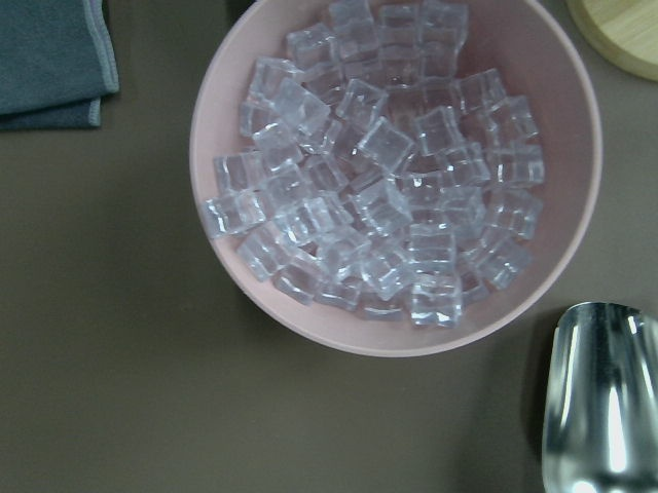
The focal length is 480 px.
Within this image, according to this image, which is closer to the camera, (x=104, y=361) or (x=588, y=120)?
(x=588, y=120)

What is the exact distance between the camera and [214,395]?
35.3cm

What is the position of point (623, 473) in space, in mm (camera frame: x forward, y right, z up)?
(293, 182, -142)

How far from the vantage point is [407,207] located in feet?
0.98

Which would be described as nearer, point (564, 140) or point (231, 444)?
point (564, 140)

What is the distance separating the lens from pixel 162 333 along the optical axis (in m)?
0.36

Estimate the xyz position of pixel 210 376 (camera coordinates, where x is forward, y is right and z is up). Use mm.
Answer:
(353, -89, -98)

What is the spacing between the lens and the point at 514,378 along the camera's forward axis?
12.65 inches

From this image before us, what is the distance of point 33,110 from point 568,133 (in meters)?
0.38

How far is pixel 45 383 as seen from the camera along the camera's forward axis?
0.37 m

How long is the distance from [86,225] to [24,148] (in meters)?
0.08

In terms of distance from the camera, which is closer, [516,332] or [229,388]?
[516,332]

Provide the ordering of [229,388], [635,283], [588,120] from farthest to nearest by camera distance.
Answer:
[229,388] > [635,283] > [588,120]

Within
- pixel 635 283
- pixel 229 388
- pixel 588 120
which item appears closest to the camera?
pixel 588 120

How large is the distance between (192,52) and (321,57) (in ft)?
0.36

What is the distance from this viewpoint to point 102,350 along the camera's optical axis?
0.36 metres

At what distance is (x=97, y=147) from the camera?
1.179ft

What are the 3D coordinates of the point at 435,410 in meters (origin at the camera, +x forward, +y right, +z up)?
(0.331, 0.073, -0.115)

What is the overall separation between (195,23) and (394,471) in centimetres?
35.4

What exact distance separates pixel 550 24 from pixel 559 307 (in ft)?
0.58

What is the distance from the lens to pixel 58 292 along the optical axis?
0.37 meters

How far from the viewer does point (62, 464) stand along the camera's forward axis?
370 millimetres

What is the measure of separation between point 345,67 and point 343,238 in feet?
0.36
